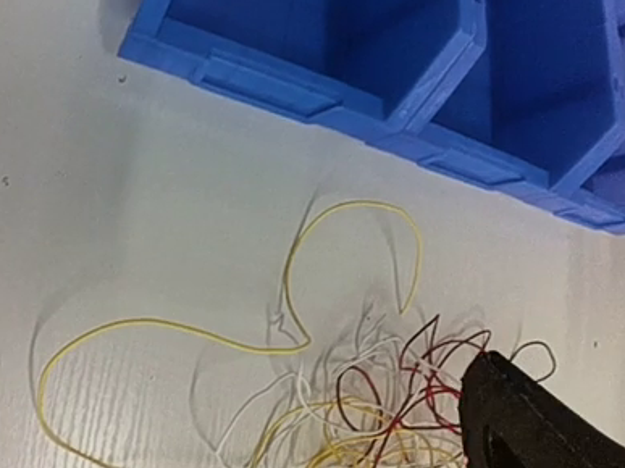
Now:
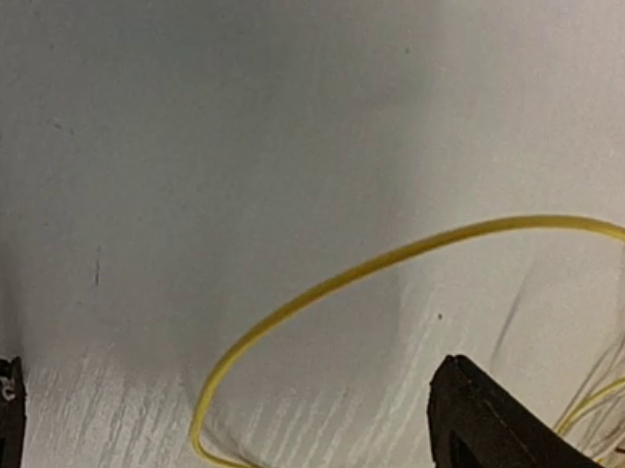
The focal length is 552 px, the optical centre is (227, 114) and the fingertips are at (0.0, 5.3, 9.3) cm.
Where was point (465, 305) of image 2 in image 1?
[166, 372]
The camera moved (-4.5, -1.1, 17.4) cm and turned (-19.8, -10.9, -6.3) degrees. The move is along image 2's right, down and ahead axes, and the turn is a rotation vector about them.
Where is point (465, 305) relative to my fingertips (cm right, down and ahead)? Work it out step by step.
Same point in image 1: (166, 372)
Lens distortion: too large to triangulate
Depth by eye ≈ 11.7 cm
Right of the camera ≈ 5.6 cm
Down from the camera ≈ 4.5 cm
From the fingertips = (right, down, depth) - fingertips = (5.6, 4.5, 11.7) - (0.0, 5.3, 9.3) = (5.6, -0.8, 2.4) cm
Between the fingers? no
